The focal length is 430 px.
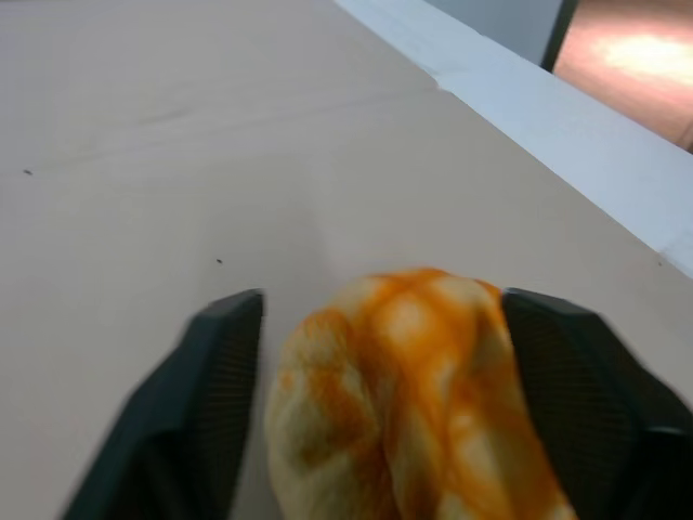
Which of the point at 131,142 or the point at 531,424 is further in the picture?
the point at 131,142

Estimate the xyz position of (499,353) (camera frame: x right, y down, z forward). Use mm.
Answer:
(36, 21, 96)

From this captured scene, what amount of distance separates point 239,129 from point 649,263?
0.186 m

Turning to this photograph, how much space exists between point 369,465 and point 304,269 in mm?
77

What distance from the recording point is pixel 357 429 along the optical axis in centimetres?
8.5

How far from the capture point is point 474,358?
94 mm

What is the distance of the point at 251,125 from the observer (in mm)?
215

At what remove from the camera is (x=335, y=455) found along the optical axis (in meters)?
0.084

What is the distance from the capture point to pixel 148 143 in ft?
0.668

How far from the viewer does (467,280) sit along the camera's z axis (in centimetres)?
10.8

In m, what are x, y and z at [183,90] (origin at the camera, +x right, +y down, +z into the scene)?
(-0.089, -0.096, 0.241)

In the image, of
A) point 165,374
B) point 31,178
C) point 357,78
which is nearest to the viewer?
point 165,374

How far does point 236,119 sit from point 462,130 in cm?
11.7

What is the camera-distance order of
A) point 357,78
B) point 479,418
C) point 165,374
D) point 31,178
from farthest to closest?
point 357,78, point 31,178, point 479,418, point 165,374

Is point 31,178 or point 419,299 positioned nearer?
point 419,299

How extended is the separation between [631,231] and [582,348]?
143 millimetres

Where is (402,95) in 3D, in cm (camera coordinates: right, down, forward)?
(3.6, -9.4, 24.4)

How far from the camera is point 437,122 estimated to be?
0.742ft

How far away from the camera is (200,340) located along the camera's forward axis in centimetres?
7.1

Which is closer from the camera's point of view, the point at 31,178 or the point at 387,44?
the point at 31,178

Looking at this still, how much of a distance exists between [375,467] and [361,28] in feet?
1.038

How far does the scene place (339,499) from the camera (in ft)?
0.266

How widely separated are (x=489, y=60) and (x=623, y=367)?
322 mm
